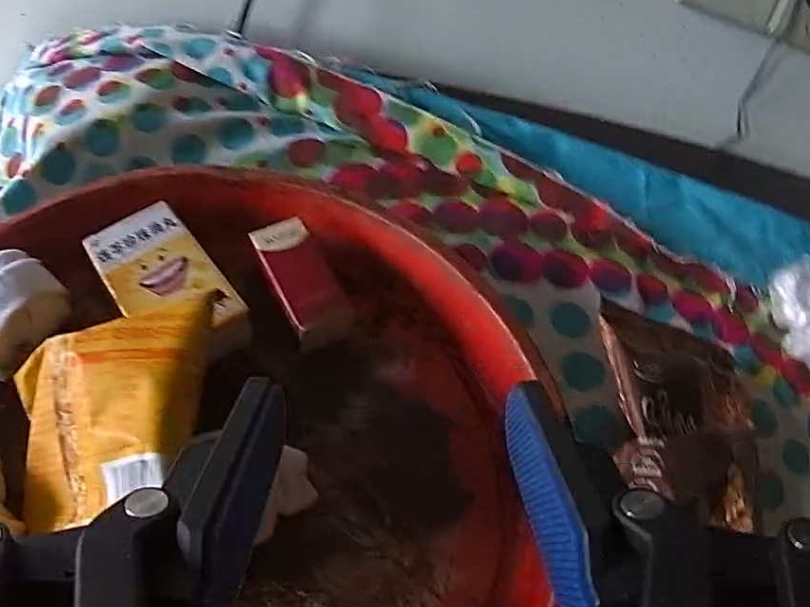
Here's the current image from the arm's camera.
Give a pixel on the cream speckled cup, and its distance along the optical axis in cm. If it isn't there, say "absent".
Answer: absent
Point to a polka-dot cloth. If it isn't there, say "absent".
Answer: (232,112)
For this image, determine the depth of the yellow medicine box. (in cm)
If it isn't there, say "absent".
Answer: About 27 cm from the camera.
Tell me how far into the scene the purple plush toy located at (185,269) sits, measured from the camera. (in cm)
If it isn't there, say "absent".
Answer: absent
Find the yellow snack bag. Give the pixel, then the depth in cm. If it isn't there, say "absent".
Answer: (110,415), 18 cm
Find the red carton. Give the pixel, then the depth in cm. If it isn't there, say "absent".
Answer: (299,286), 27 cm
